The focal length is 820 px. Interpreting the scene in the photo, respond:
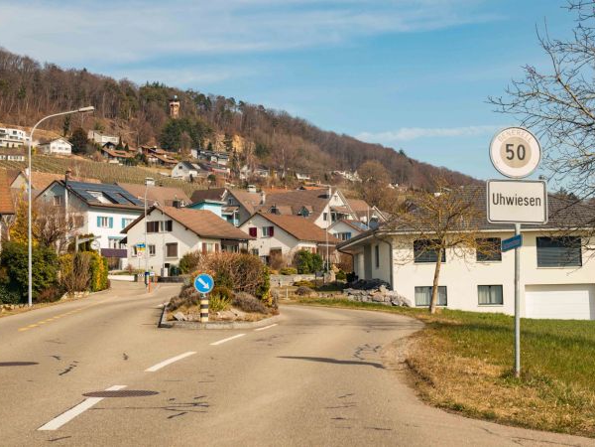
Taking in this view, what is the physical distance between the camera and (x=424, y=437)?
7.37 meters

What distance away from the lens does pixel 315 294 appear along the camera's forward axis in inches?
1842

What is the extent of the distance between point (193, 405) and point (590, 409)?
4.32 meters

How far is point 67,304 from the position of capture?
1553 inches

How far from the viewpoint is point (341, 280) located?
5966 centimetres

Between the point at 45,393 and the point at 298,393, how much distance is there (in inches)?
122

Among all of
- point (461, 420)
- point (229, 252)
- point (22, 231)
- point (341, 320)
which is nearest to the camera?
point (461, 420)

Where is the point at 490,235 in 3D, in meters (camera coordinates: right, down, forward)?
(10.27, 0.66, 43.27)

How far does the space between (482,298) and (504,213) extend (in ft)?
111

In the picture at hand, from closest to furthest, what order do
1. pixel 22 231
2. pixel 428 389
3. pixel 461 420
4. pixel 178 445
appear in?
pixel 178 445 < pixel 461 420 < pixel 428 389 < pixel 22 231

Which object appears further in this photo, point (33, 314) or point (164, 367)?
point (33, 314)

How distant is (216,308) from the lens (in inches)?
989

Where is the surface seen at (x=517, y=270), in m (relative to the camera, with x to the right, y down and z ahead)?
(2.90, 0.62, 10.72)

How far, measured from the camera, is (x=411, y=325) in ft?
80.8

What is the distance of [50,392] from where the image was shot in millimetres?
10229

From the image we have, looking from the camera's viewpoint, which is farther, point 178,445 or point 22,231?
point 22,231

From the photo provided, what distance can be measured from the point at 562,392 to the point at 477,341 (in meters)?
7.20

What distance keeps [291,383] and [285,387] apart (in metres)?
0.38

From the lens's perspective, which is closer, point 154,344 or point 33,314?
point 154,344

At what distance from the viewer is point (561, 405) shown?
354 inches

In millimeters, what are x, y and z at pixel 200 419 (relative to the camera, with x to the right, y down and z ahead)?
(-966, 1963, 8283)

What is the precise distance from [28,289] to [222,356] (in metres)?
28.0

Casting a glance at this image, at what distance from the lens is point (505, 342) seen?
661 inches
